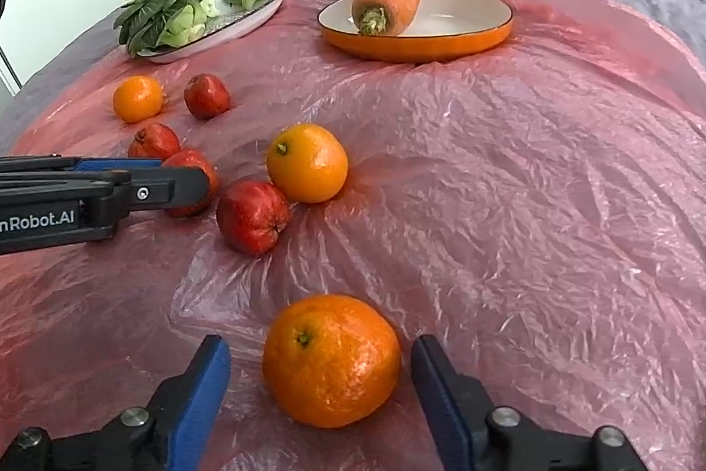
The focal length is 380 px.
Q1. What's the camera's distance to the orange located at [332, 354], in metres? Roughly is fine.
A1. About 0.10m

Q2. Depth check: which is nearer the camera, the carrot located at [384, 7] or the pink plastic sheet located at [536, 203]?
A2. The pink plastic sheet

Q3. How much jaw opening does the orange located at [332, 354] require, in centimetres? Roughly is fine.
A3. About 4cm

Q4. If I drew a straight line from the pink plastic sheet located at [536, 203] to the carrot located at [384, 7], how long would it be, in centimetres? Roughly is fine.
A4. About 19cm

